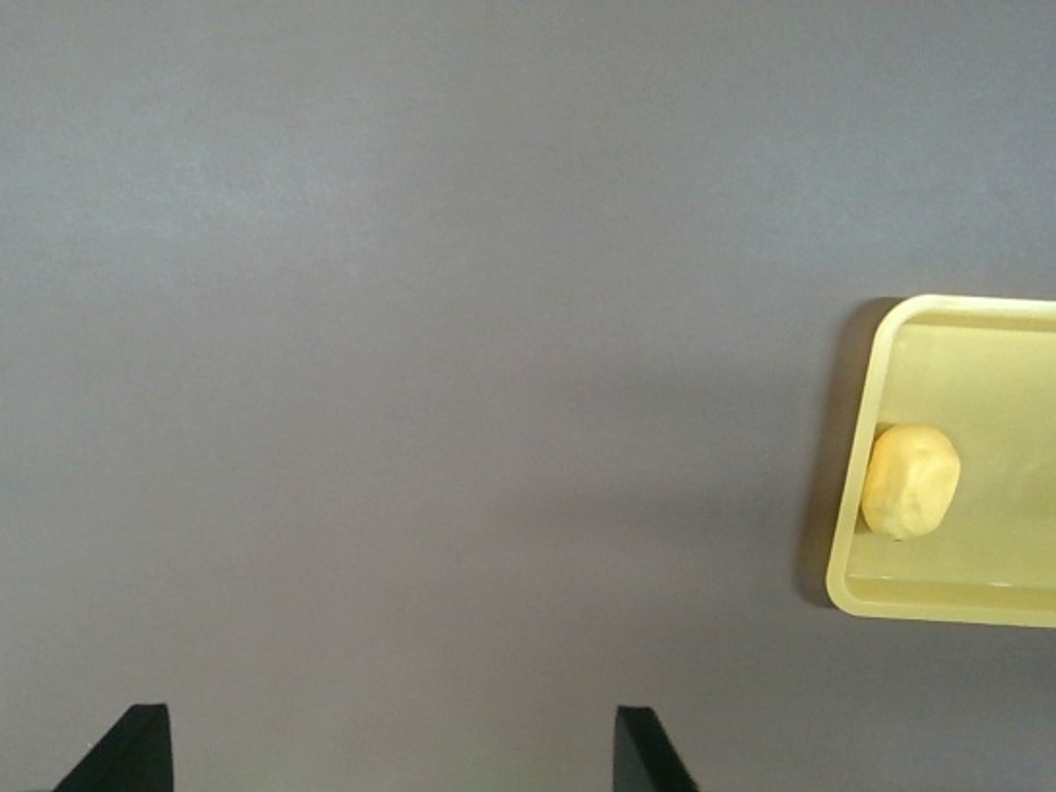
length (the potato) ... 0.088 meters
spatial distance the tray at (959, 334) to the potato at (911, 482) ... 0.122 meters
